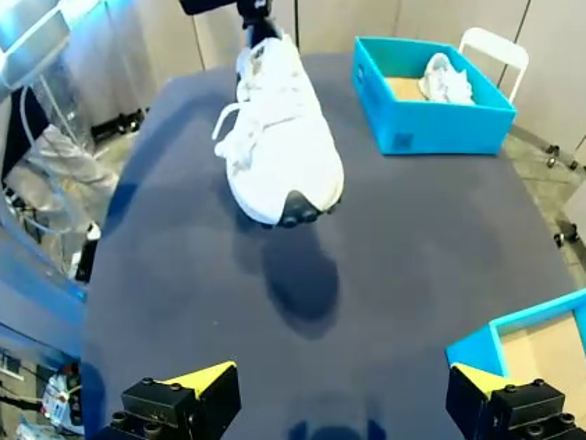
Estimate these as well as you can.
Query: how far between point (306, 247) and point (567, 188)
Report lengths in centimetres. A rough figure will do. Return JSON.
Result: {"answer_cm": 221}
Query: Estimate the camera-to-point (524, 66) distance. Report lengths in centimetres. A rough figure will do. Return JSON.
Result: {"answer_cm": 121}
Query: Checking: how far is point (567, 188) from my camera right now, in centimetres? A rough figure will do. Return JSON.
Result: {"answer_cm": 145}
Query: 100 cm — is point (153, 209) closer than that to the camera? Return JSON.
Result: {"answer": true}
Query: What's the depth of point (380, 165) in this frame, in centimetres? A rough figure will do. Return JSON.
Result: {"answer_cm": 58}
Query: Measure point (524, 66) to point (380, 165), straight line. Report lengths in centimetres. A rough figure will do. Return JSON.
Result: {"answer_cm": 161}
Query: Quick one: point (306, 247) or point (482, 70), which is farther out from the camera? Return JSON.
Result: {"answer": "point (482, 70)"}
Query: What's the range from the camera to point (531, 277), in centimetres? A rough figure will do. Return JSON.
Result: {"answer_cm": 40}
